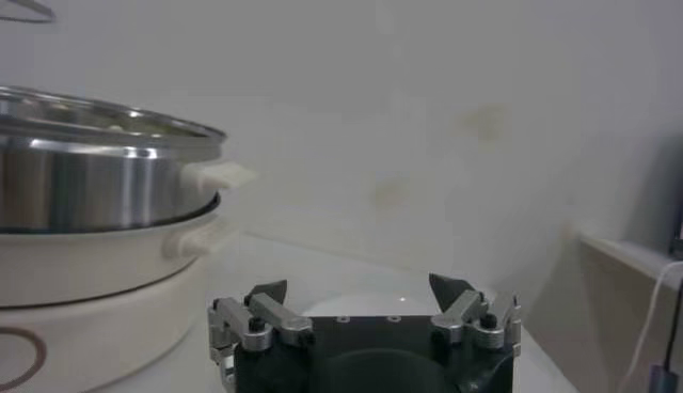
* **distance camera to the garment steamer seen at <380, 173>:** not visible
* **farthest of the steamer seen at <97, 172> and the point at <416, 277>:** the point at <416, 277>
